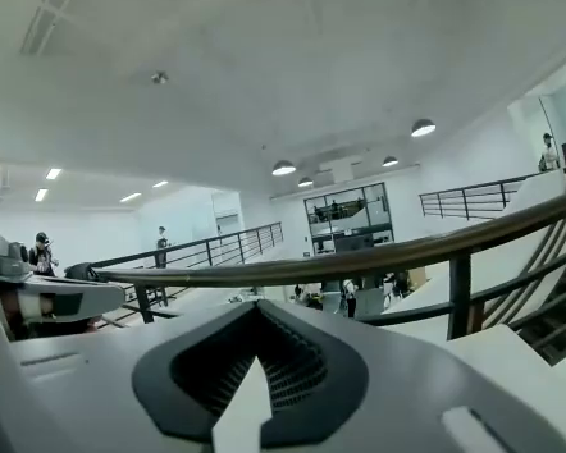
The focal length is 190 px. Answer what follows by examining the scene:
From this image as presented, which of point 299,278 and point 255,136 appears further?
point 255,136

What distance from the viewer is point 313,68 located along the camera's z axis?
94.51 inches

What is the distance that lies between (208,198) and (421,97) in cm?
582.8

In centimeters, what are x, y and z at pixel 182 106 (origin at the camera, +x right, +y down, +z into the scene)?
(-158.2, -190.6, 249.4)

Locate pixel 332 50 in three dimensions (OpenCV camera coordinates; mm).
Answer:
(773, -2482, 2116)

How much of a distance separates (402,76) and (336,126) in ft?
5.796

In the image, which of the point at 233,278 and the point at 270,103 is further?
the point at 270,103

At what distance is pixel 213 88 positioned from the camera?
92.06 inches

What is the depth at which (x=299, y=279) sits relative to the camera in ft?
1.933

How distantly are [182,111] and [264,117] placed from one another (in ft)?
4.946

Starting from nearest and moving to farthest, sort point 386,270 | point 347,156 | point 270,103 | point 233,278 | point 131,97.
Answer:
point 386,270 → point 233,278 → point 131,97 → point 270,103 → point 347,156

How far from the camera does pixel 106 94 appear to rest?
1.492 meters

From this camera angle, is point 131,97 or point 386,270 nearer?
point 386,270

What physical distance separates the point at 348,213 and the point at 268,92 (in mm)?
4912

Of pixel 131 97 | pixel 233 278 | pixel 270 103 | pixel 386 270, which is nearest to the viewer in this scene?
pixel 386 270

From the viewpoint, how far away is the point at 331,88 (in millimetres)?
2898

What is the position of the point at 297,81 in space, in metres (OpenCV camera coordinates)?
(0.283, -2.304, 2.610)

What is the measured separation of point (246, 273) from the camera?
0.647m

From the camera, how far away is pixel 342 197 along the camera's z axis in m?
6.552

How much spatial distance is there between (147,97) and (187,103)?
0.644 metres

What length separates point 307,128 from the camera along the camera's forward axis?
3992 mm

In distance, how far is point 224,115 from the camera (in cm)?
300.7

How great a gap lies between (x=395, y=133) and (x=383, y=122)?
904mm
